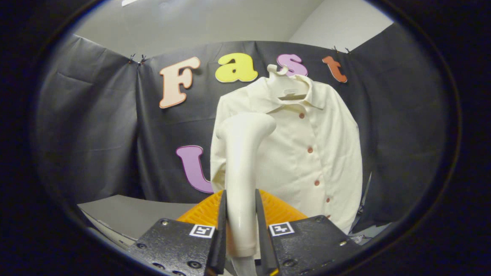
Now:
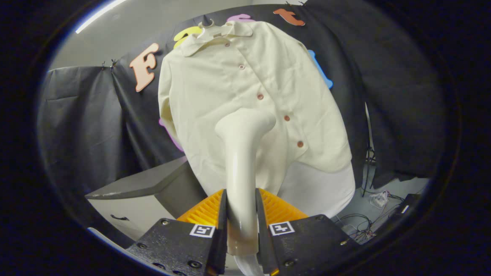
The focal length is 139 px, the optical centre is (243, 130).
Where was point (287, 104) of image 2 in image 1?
[331, 189]
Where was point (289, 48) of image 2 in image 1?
[348, 132]
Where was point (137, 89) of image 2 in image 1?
[161, 105]
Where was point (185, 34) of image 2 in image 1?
[232, 61]
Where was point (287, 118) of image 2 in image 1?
[327, 201]
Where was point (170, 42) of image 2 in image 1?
[213, 64]
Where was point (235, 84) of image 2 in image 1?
[300, 167]
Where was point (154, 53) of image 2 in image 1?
[192, 70]
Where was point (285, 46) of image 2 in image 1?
[345, 128]
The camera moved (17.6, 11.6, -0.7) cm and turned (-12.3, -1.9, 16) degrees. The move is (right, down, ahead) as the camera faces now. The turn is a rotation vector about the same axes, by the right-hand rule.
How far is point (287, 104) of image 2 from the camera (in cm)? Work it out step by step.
In image 1: (331, 189)
Lens distortion: too large to triangulate
Depth by eye ~ 30.9 cm
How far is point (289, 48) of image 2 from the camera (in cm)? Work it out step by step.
In image 1: (348, 132)
Lens distortion: too large to triangulate
Depth by eye ~ 31.7 cm
